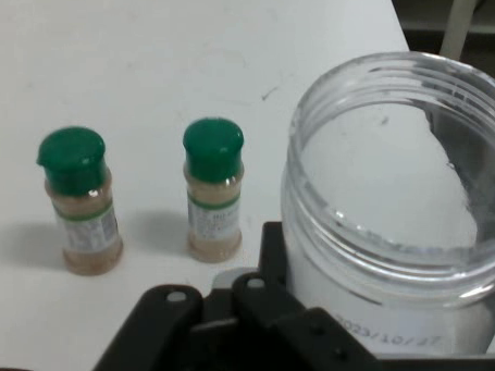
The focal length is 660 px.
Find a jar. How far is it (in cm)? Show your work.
Position in the image: (71, 155)
Endpoints: (55, 208), (111, 193)
Size in the image = sqrt((111 - 55)**2 + (208 - 193)**2) = 58 px
Actual size ~ 3.3 cm
Distance = focal length * actual size / size in the image = 660 * 3.3 / 58 = 37.6 cm
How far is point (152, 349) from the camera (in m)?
0.120
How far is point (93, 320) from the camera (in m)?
0.408
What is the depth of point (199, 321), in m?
0.140
